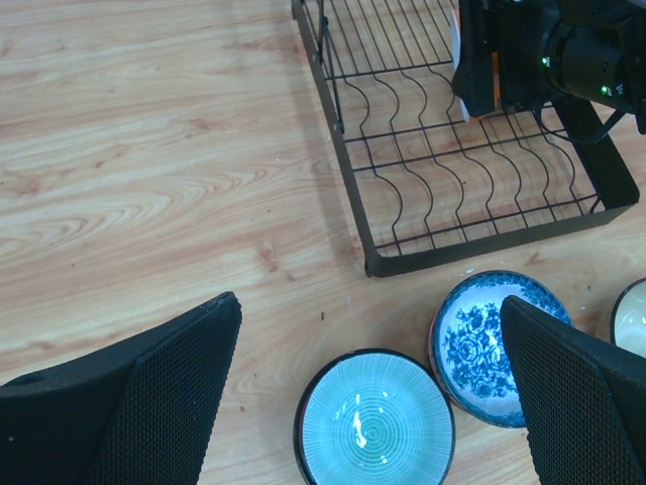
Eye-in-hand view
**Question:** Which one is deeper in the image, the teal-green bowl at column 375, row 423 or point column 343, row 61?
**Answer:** point column 343, row 61

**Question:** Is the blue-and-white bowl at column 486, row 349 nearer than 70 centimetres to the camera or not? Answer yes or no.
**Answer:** yes

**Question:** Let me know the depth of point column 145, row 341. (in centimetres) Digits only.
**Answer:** 10.4

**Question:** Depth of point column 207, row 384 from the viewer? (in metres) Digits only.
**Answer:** 0.125

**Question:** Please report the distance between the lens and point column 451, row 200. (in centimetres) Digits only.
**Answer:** 47.7

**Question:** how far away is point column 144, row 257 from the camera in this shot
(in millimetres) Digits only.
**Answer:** 449

